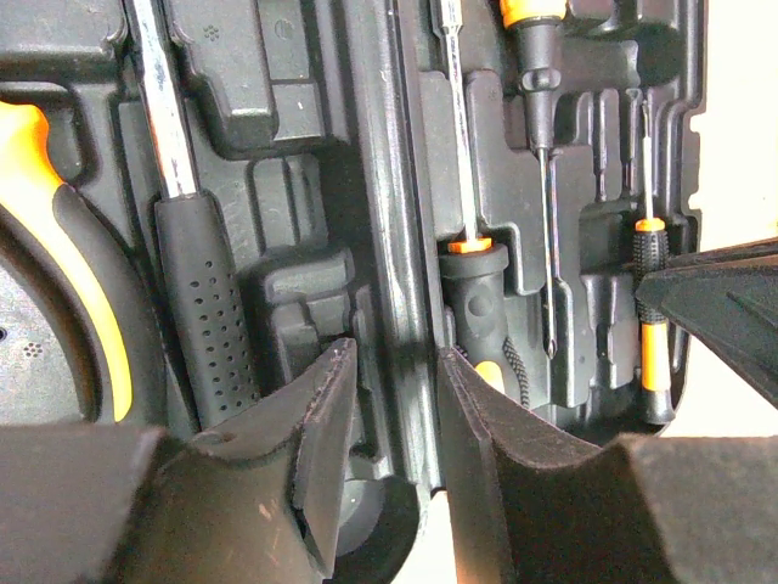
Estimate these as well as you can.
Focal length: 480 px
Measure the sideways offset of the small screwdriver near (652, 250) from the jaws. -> Centering the tool tip on the small screwdriver near (652, 250) calls for a sideways translation of 108 mm to the right.
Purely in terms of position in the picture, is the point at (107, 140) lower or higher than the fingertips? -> The point at (107, 140) is higher in the picture.
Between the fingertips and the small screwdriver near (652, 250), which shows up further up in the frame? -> The small screwdriver near (652, 250) is further up in the frame.
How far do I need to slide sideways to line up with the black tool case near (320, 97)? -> The left-right offset of the black tool case near (320, 97) with respect to the end effector is 21 mm to the left.
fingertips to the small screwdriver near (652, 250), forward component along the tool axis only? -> Along the tool axis, the small screwdriver near (652, 250) sits beyond the tool tip by 65 mm.
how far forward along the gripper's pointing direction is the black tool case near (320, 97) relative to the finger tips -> The black tool case near (320, 97) lies ahead of the gripper tips, along the gripper axis, by 43 mm.
